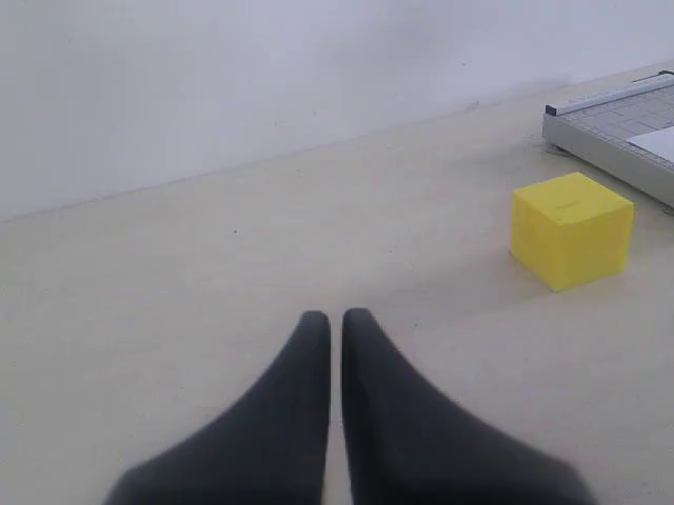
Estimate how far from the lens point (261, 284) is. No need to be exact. The depth of point (261, 284) is 44 cm.
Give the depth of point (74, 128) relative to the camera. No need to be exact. The distance between the lens and point (74, 128) is 60 cm.
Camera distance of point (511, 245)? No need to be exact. Point (511, 245) lies at roughly 44 cm from the camera.
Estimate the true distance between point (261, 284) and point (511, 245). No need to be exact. From point (261, 284) to point (511, 245) it is 22 cm.
